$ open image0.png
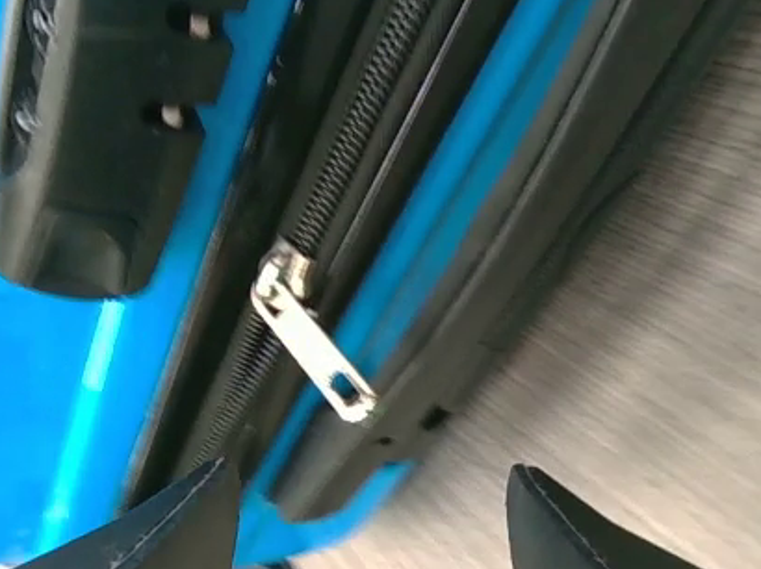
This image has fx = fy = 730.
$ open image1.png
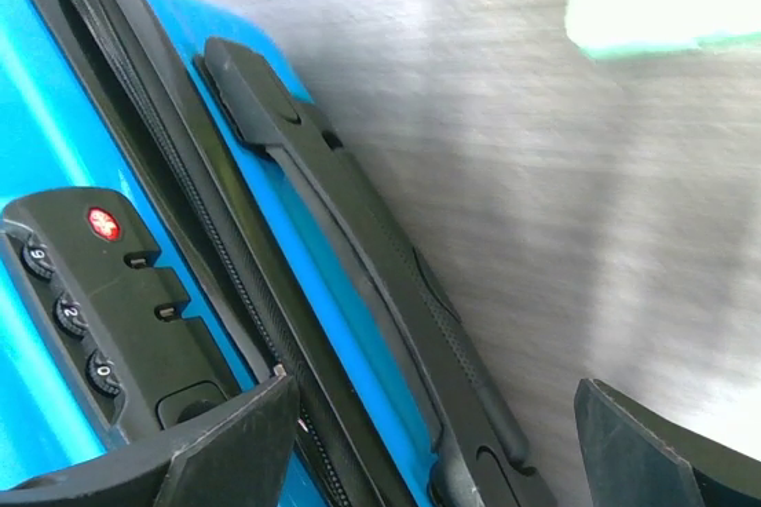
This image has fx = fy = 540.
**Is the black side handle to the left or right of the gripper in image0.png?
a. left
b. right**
a.

